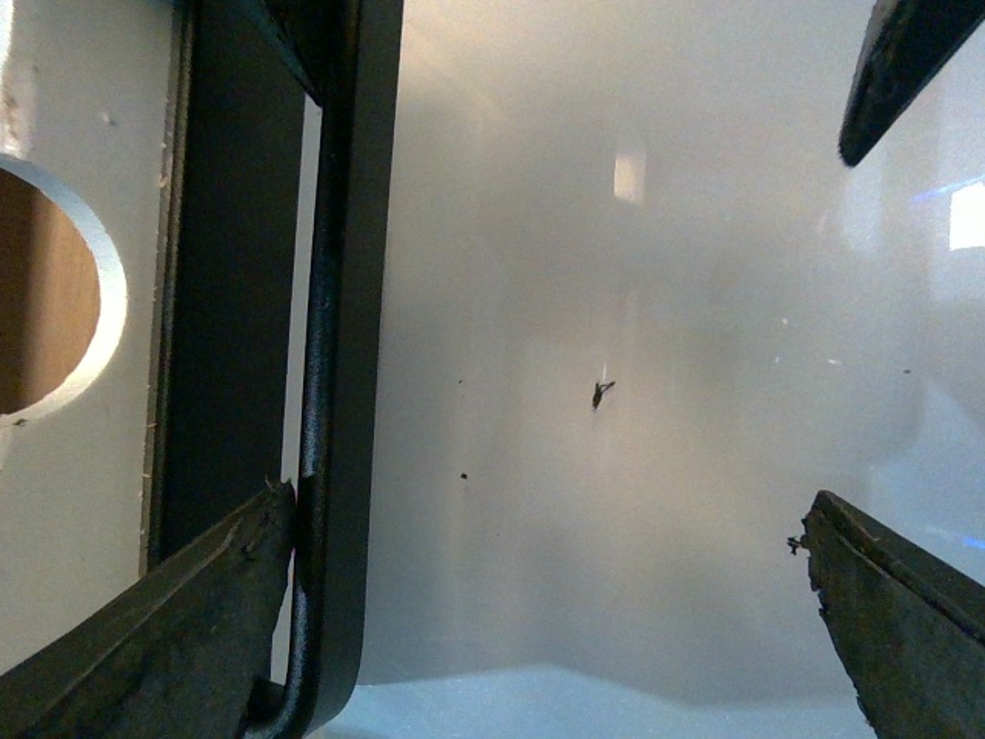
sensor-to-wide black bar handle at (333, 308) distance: 9 cm
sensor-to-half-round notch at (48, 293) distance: 20 cm
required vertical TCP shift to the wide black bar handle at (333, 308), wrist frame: up by 3 cm
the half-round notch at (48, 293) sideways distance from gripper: left by 16 cm
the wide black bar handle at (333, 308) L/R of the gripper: left
